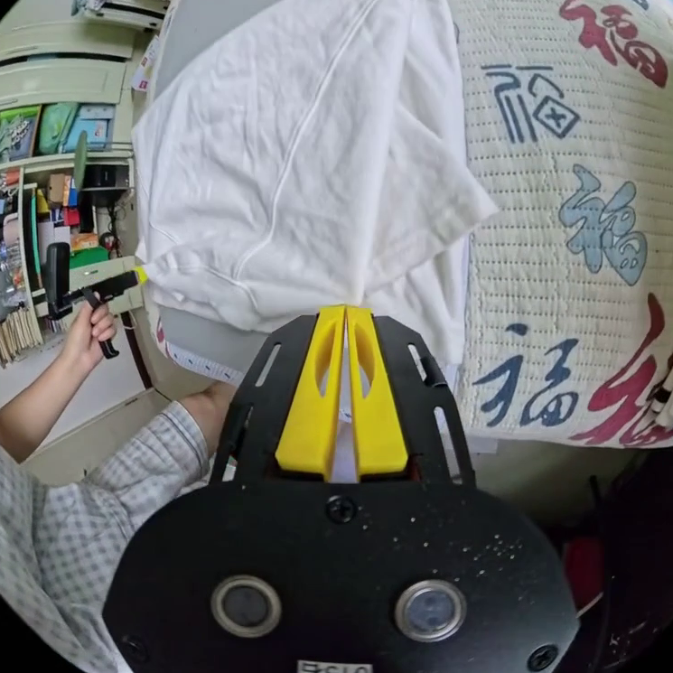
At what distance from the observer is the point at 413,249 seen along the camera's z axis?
0.158m

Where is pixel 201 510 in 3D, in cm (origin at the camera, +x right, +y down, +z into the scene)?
(-3.0, 3.9, 4.6)

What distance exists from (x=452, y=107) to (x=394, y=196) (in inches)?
3.22

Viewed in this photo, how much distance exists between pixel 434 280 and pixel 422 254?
0.026 m

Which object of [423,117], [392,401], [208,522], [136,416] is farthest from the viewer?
[136,416]

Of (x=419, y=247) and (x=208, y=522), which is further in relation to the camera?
(x=419, y=247)

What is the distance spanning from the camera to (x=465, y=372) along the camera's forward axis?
0.634 feet

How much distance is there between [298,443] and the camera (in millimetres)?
67

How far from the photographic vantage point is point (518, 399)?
0.174 meters

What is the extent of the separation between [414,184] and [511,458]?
978 mm

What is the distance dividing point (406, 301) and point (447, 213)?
0.233 feet

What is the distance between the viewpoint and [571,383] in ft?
0.484

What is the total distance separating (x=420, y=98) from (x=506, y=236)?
117 mm

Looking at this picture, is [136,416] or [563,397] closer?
[563,397]

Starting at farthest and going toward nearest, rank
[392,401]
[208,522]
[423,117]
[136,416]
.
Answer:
[136,416], [423,117], [392,401], [208,522]

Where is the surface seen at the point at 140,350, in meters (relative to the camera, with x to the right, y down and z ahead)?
(-1.873, 0.158, 2.041)

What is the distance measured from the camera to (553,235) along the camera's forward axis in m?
0.126

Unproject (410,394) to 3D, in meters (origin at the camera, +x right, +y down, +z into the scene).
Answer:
(0.023, 0.018, 0.077)

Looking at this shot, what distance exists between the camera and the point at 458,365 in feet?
0.633

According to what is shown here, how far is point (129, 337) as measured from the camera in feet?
6.399

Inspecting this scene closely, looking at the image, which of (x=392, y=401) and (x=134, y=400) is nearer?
(x=392, y=401)

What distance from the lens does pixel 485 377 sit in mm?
185
